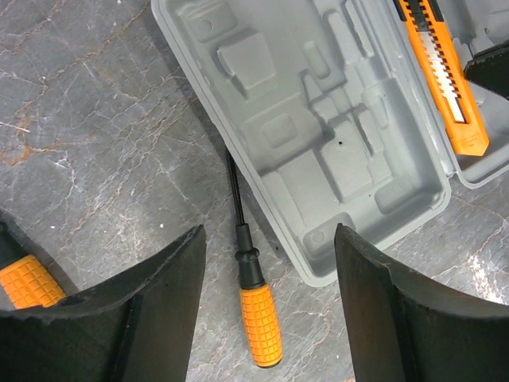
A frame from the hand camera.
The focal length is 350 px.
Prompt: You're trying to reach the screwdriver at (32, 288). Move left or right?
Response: Left

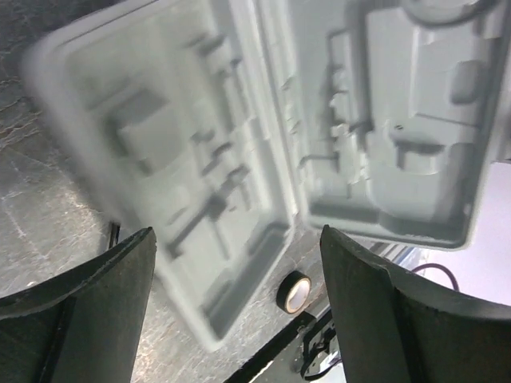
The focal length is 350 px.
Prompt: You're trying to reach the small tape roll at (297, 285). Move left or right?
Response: Right

